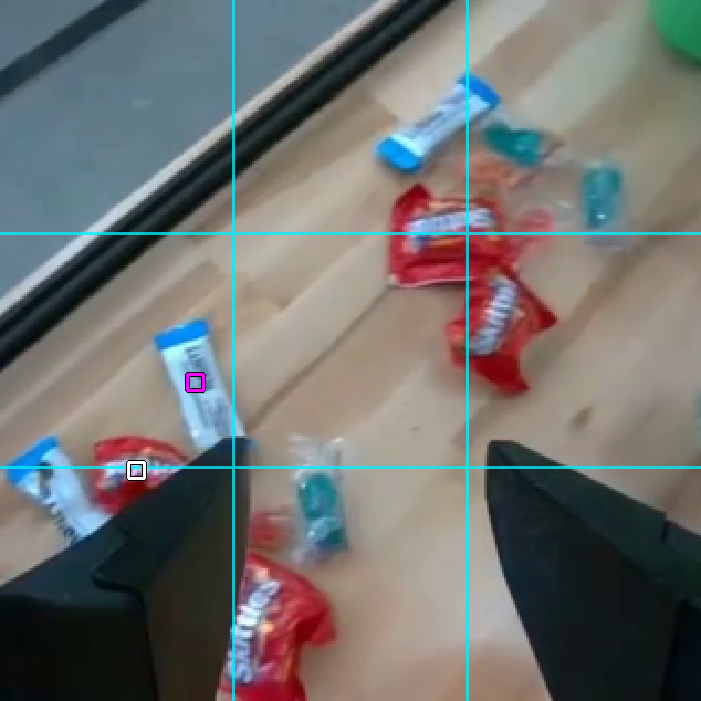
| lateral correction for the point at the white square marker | left |
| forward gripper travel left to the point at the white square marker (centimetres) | 20.6 |
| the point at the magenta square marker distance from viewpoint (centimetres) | 38.0 |
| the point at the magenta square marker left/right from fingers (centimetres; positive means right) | -8.2 |
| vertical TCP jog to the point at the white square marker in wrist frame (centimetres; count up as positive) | -12.1 |
